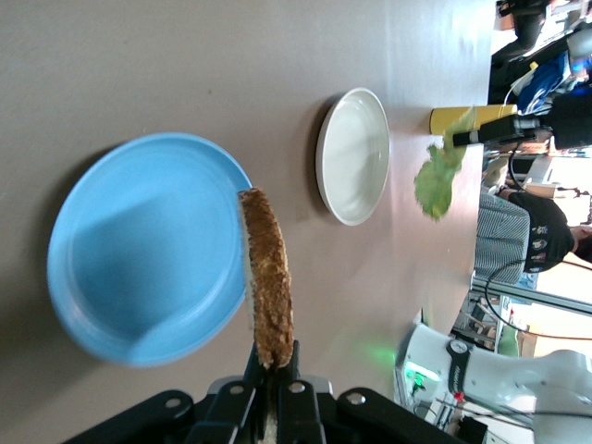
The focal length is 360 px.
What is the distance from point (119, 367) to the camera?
1.029 ft

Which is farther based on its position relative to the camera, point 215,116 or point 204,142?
point 215,116

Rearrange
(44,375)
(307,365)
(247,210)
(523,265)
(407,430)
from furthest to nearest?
1. (523,265)
2. (307,365)
3. (44,375)
4. (247,210)
5. (407,430)

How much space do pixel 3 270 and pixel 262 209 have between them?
20.7 centimetres

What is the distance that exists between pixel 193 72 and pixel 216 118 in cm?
4.7

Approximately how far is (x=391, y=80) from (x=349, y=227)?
0.922 ft

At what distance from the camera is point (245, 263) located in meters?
0.146

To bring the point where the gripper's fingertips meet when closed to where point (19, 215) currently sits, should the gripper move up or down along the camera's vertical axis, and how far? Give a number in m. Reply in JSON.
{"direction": "up", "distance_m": 0.069}

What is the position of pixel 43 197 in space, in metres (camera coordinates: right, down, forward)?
(-0.181, -0.020, 0.252)

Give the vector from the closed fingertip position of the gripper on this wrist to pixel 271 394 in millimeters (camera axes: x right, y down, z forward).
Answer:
(0, -1, -34)

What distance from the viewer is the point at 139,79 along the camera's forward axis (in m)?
0.292

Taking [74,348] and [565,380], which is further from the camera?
[565,380]

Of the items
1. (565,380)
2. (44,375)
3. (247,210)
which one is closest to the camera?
(247,210)

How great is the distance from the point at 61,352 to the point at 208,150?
0.202 metres

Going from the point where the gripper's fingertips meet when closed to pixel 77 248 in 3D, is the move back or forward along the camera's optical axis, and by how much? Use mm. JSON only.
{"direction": "forward", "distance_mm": 101}

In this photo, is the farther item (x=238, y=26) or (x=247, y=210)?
(x=238, y=26)

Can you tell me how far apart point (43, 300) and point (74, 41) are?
188 millimetres

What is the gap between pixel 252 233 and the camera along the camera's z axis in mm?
143

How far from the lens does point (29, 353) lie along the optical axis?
0.848 ft

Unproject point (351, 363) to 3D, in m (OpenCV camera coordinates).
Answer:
(0.103, 0.266, 0.695)

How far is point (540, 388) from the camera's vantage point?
78.6 cm

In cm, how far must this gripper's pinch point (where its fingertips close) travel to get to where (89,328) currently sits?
18.9

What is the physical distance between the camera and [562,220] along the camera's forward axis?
87.08 inches

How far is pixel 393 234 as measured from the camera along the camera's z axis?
765 millimetres

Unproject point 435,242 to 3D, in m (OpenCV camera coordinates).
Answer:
(0.389, 0.048, 1.022)

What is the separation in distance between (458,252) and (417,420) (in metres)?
1.276

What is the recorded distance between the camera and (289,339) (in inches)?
5.30
